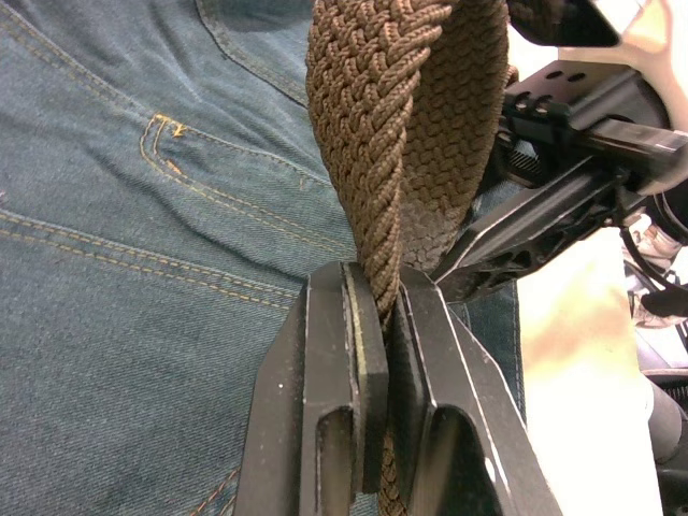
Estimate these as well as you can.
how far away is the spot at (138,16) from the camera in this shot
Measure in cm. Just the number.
26.4
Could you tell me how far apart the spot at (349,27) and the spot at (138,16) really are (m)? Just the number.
0.251
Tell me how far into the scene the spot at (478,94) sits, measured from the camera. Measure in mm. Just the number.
113
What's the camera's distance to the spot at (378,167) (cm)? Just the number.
7.1
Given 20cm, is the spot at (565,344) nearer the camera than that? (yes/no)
No
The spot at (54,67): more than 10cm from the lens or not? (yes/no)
Yes
